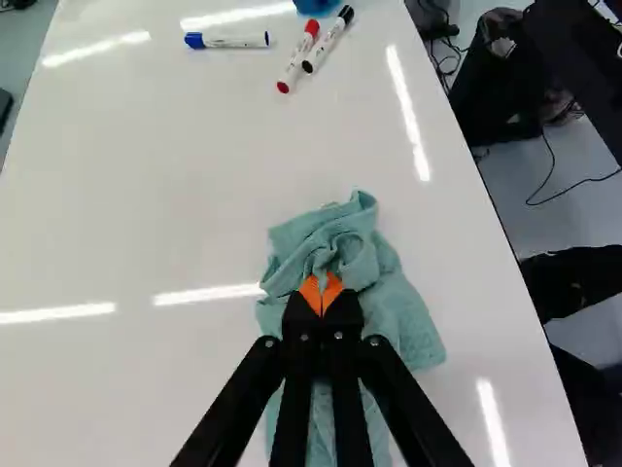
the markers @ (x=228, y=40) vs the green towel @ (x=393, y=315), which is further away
The markers.

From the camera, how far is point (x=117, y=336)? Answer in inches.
8.6 in.

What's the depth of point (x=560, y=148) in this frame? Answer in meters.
1.117 m.

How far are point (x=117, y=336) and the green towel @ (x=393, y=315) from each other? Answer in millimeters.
256 mm.

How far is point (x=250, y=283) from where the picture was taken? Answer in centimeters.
22.8 cm.

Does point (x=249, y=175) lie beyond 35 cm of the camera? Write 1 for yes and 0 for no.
0

